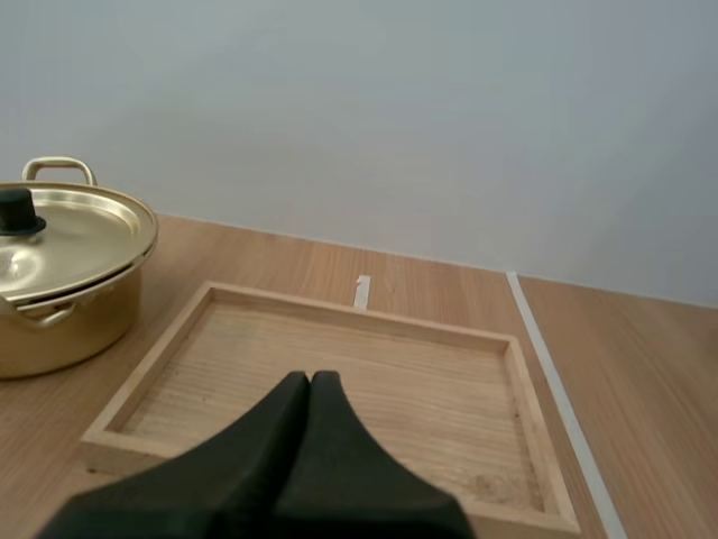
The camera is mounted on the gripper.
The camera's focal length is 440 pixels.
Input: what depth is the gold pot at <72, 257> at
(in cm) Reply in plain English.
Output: It's 27.6 centimetres away.
